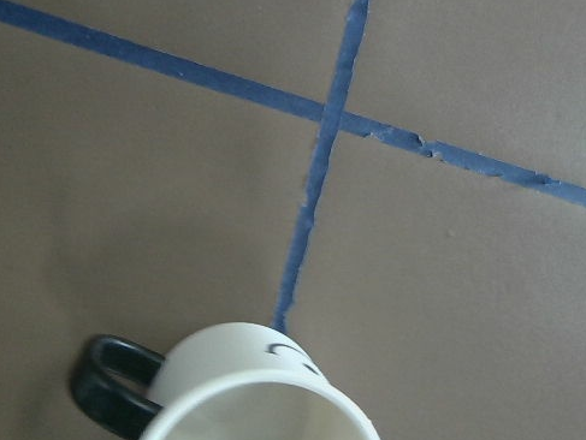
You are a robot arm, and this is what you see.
Camera-wise, point (40, 213) or point (483, 202), which is closer? Answer in a sentence. That would be point (40, 213).
Relative to the camera, is point (33, 342) nearer than point (469, 410)? yes
does point (252, 15) sit further than 0.6m away from the lens no
Is point (480, 299) more than 0.2m from where the picture was taken? yes
Need depth of point (503, 12) from the camera. Tell me briefly. 0.308m.
